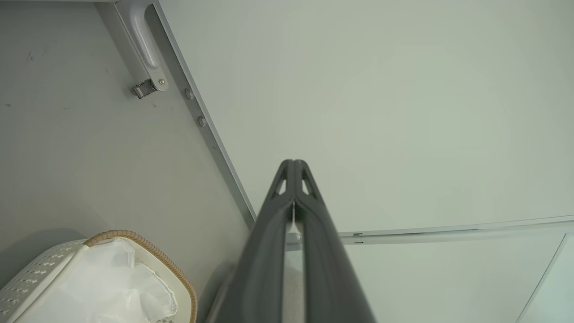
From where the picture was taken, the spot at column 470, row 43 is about 48 cm away.
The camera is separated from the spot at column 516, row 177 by 60 cm.
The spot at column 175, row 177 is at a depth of 61 cm.
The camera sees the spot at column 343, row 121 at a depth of 65 cm.
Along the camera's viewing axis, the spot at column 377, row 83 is 58 cm out.
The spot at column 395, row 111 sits 61 cm from the camera.
